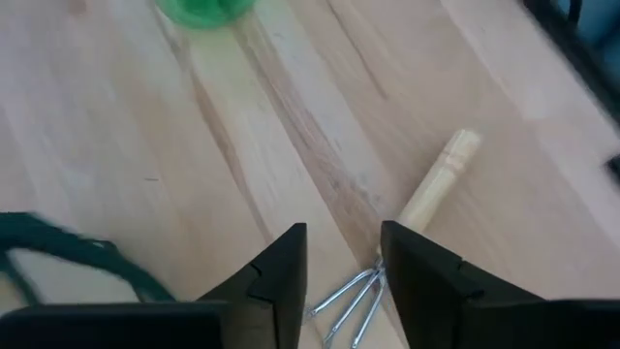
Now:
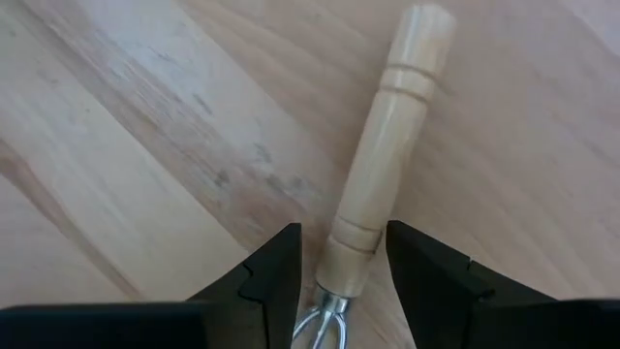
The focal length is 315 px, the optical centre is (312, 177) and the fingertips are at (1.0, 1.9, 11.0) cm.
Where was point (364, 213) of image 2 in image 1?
[411, 221]
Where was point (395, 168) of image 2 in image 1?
[433, 203]
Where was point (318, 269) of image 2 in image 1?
[378, 246]
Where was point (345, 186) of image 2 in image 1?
[404, 207]
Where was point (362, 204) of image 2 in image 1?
[412, 219]
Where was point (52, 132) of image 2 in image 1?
[254, 136]
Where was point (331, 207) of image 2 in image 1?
[391, 216]
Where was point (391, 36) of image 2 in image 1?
[448, 137]
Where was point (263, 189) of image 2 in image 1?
[358, 197]
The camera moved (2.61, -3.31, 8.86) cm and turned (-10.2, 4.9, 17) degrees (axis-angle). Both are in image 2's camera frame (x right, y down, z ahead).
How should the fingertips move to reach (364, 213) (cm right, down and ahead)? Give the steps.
In image 1: (411, 221)
Lens distortion: small
Corrected for the turn = (411, 221) rotated by (10.2, -4.9, -17) degrees = (382, 139)
Shift in y = 139 - 213 = -74 px
Pixels from centre = 139 - 177 = -38 px
Depth = (focal length * move down - pixels from centre * move ahead) / shift = (315 * (-3.31) - (-38) * 8.86) / (-74) = (-1042.65 - (-336.68)) / (-74) = -705.97 / (-74) = 9.5 cm
Right of the camera = (x - centre x) * depth / focal length = (364 - 312) * 9.5 / 315 = 1.6 cm
Down from the camera = (y - centre y) * depth / focal length = (213 - 177) * 9.5 / 315 = 1.1 cm
Offset = (right, down, depth) - fingertips = (1.6, 1.1, 9.5) - (1.0, 1.9, 11.0) = (0.6, -0.8, -1.5) cm
Between the fingers? maybe
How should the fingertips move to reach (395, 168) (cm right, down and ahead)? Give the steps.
In image 1: (433, 203)
Lens distortion: small
Corrected for the turn = (433, 203) rotated by (10.2, -4.9, -17) degrees = (398, 116)
Shift in y = 116 - 168 = -52 px
Pixels from centre = 116 - 177 = -61 px
Depth = (focal length * move down - pixels from centre * move ahead) / shift = (315 * (-3.31) - (-61) * 8.86) / (-52) = (-1042.65 - (-540.46)) / (-52) = -502.19 / (-52) = 9.7 cm
Right of the camera = (x - centre x) * depth / focal length = (395 - 312) * 9.7 / 315 = 2.6 cm
Down from the camera = (y - centre y) * depth / focal length = (168 - 177) * 9.7 / 315 = -0.3 cm
Offset = (right, down, depth) - fingertips = (2.6, -0.3, 9.7) - (1.0, 1.9, 11.0) = (1.6, -2.2, -1.3) cm
Between the fingers? no
